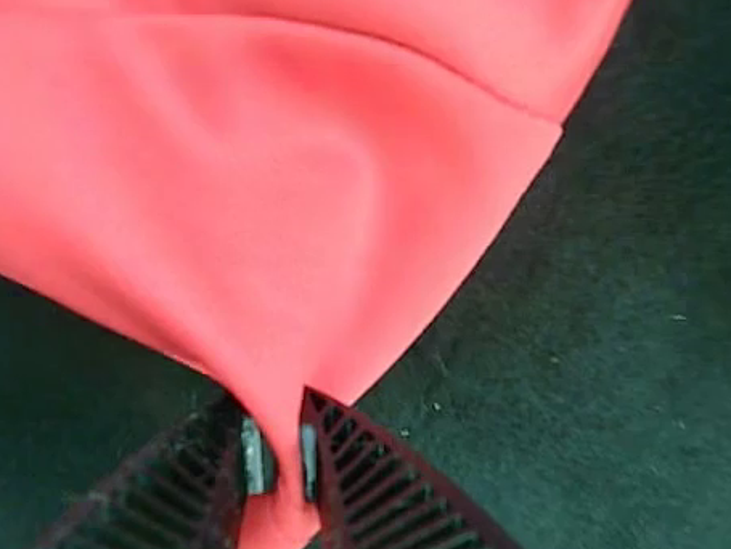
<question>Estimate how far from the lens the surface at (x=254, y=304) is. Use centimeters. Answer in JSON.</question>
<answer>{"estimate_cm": 14.3}</answer>
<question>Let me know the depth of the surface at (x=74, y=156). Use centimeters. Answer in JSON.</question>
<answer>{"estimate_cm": 13.6}</answer>
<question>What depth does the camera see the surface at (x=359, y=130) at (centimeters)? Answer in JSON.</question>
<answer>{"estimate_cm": 14.3}</answer>
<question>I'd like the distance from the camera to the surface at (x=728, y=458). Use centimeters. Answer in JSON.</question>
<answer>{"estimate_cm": 19.0}</answer>
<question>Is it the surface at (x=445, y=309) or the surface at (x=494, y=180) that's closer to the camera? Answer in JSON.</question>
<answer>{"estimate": "surface at (x=494, y=180)"}</answer>
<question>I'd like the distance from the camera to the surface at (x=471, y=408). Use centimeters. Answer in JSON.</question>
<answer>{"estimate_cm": 18.2}</answer>
